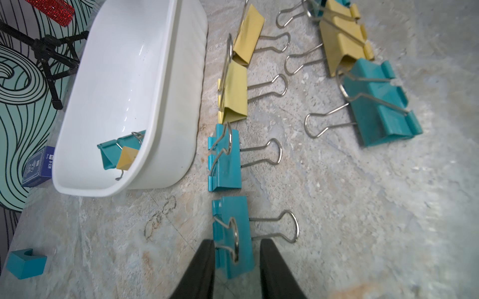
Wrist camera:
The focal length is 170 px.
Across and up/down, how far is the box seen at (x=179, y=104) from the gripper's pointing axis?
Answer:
Left 5.1 centimeters, up 5.7 centimeters.
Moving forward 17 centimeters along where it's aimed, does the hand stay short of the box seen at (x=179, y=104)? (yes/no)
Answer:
No.
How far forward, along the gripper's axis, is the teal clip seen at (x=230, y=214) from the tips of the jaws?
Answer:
~2.7 centimeters.
